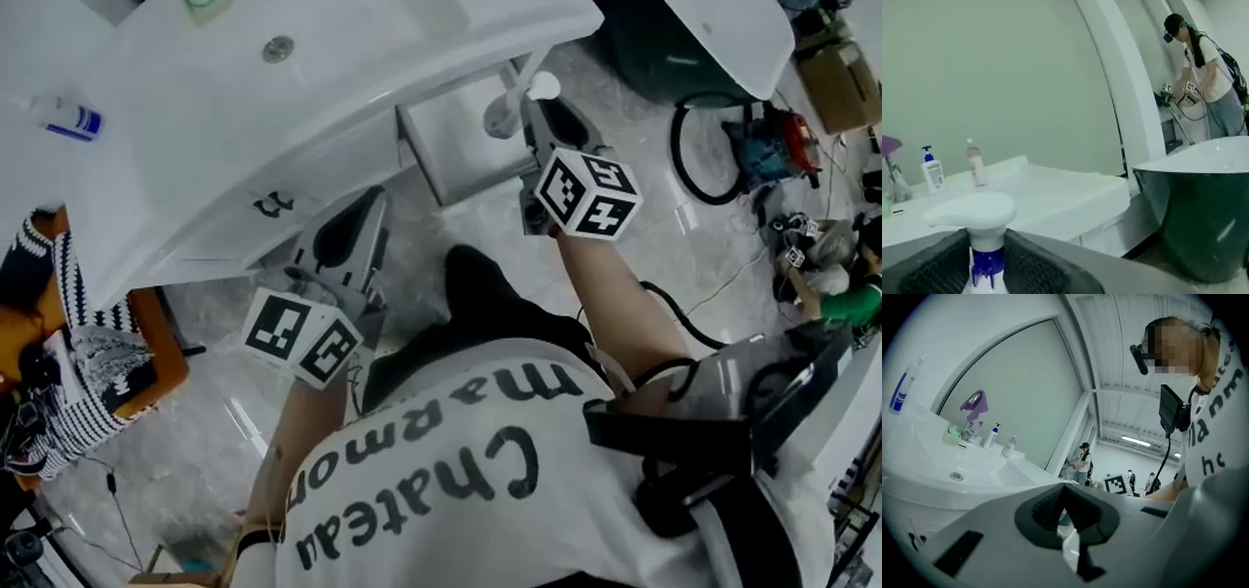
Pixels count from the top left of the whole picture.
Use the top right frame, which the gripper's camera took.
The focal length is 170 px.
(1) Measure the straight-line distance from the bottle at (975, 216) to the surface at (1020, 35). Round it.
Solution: Around 113 cm
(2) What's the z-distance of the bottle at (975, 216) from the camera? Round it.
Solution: Around 9 cm
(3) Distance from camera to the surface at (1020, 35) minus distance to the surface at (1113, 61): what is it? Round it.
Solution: Around -24 cm
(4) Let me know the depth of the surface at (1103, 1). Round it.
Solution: Around 110 cm
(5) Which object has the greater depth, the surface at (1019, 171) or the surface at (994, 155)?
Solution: The surface at (994, 155)
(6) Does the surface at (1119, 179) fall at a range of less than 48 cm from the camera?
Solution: Yep
